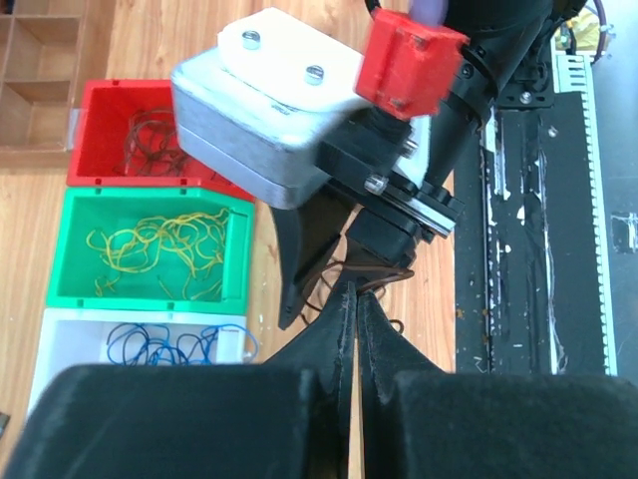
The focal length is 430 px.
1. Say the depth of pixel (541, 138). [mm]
479
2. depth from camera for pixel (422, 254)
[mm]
470
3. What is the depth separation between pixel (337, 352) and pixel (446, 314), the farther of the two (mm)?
365
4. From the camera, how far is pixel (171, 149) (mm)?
531
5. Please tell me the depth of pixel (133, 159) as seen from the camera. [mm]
529
